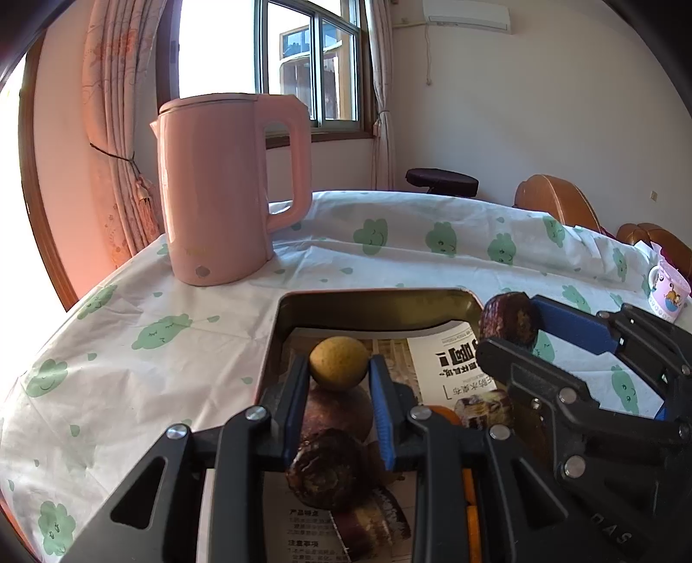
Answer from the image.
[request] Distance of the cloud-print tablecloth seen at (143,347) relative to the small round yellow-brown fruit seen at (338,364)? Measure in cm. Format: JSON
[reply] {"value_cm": 19.9}
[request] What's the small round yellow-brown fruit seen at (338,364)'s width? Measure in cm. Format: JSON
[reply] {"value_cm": 2.5}
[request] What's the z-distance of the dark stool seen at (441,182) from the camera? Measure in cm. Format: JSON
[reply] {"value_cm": 172.0}
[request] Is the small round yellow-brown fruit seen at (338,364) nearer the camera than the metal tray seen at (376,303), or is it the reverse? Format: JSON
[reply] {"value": "small round yellow-brown fruit"}
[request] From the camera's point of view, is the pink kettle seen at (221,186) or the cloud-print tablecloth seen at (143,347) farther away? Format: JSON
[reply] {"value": "pink kettle"}
